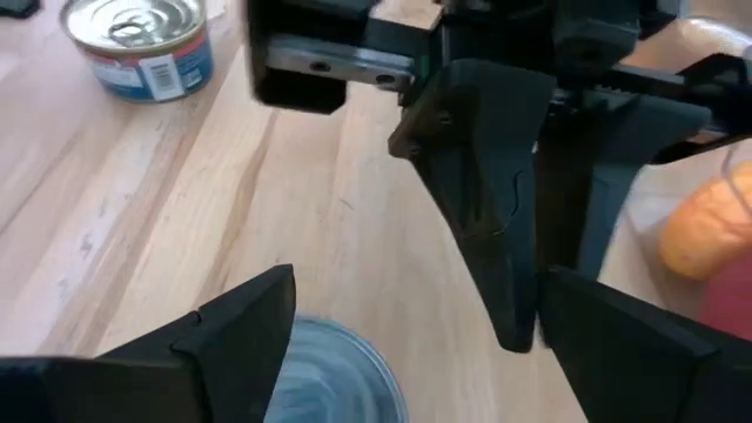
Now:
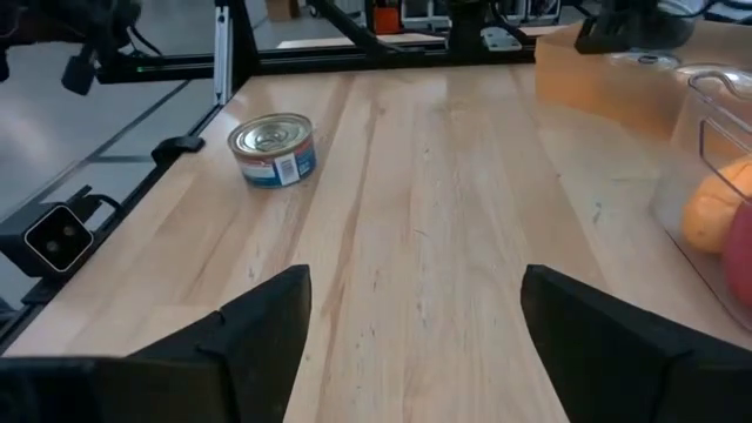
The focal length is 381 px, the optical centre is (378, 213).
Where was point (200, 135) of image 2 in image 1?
out of view
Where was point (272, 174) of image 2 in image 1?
[136, 82]
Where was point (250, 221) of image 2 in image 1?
[99, 153]
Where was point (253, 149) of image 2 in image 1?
[103, 39]
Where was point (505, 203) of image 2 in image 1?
hidden
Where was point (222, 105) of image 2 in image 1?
out of view
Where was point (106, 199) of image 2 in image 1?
out of view
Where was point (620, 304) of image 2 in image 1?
on the gripper
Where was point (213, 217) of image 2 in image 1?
[37, 139]
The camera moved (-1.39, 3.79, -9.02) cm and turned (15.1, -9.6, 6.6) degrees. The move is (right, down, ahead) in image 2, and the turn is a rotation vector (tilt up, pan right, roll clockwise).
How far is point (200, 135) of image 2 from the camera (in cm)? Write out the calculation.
Match in image 1: out of view, so can't triangulate
Depth by eye ≈ 48.2 cm
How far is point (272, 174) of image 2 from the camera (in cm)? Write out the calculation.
Match in image 1: (136, 82)
Lens distortion: small
Without the rotation = (136, 82) rotated by (-15.1, 9.6, -6.6) degrees = (219, 215)
Parallax in x = 219 − 272 = -53 px
Pixels from centre = 219 − 378 = -159 px
Depth = (focal length × move right − pixels from centre × move ahead) / parallax = (381 × (-1.39) − (-159) × (-9.02)) / (-53) = (-529.59 − 1434.18) / (-53) = -1963.77 / (-53) = 37.1 cm
